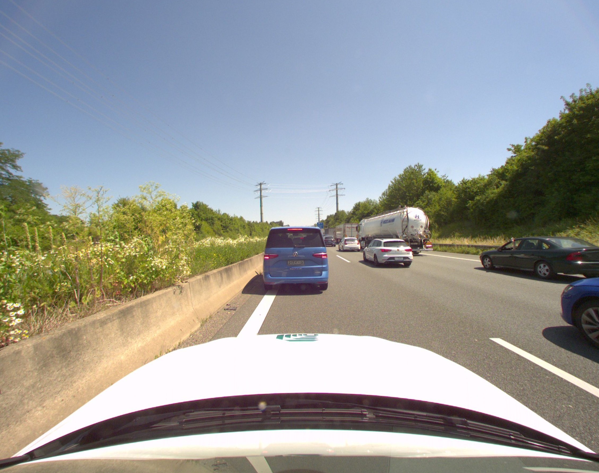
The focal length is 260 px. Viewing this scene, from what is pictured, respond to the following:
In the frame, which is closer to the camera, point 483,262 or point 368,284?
point 368,284

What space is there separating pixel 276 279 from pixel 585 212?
2419 centimetres

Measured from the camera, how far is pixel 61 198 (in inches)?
116

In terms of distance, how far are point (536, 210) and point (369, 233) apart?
14.7 metres

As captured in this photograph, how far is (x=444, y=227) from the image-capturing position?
3818cm

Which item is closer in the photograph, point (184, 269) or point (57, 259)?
point (57, 259)

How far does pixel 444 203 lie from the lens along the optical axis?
39115 millimetres

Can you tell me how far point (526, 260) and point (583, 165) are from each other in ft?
55.4

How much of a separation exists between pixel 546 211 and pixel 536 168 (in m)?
3.85

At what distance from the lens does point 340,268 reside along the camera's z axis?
12.7 meters

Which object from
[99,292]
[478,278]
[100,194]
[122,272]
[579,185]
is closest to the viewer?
[100,194]

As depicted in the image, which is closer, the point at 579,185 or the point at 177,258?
the point at 177,258

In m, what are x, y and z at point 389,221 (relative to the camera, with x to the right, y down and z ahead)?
(7.69, -1.23, 22.46)

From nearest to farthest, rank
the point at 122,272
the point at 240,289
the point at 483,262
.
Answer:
the point at 122,272
the point at 240,289
the point at 483,262

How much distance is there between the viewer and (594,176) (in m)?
18.9

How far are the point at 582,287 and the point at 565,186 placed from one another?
80.0 feet

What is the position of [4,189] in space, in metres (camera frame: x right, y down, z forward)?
(-47.12, -7.39, 39.99)

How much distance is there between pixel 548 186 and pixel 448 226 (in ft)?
51.5

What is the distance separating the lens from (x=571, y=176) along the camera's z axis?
21183 millimetres

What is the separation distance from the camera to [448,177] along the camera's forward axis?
169ft

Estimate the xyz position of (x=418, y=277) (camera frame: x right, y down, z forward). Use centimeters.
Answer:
(436, 149, 968)

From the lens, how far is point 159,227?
4.57 m

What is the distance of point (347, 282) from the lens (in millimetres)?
8732
